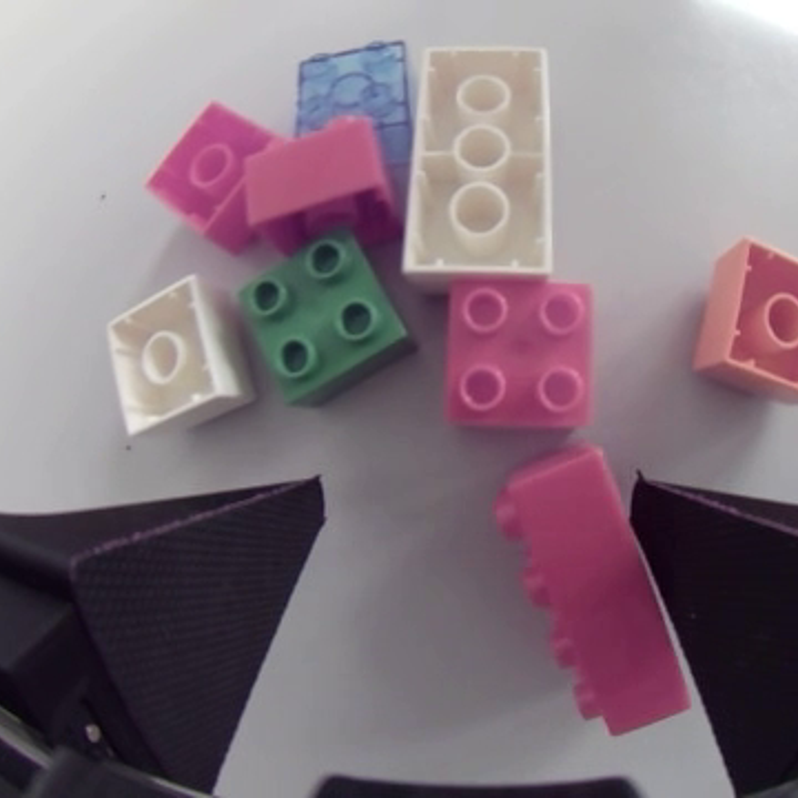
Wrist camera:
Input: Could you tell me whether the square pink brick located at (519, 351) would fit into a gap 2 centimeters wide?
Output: Nope
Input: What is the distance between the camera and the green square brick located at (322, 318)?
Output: 10.9 centimeters
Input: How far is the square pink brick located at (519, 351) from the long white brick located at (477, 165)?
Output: 4.6 centimeters
